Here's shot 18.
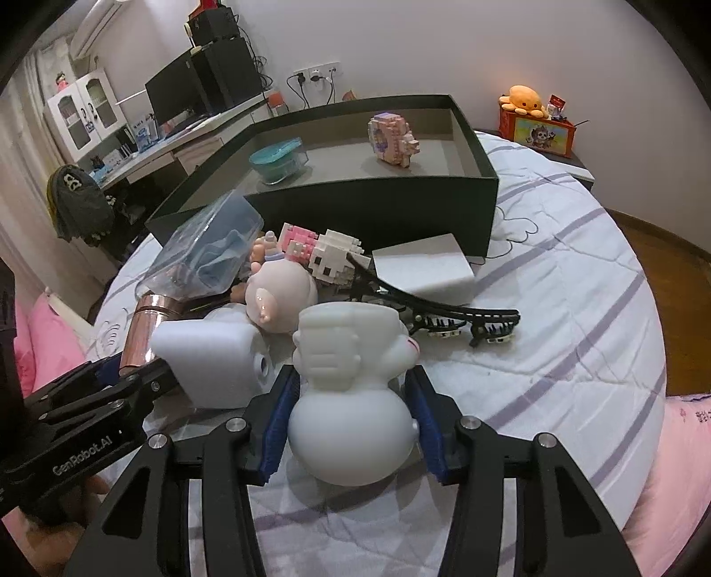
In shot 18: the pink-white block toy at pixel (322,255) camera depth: 5.5 inches.
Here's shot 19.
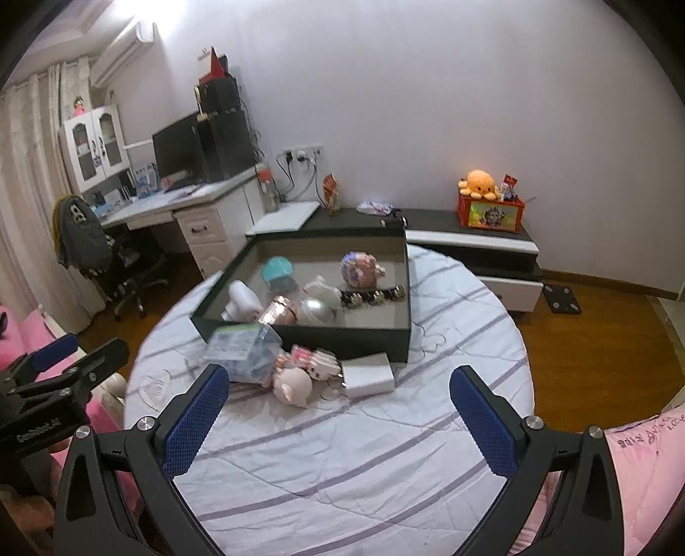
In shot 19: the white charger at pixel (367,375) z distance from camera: 10.1 inches.
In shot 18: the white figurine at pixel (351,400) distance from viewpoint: 3.4 inches.
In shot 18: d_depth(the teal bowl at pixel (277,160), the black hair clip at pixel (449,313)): 4.9 inches.
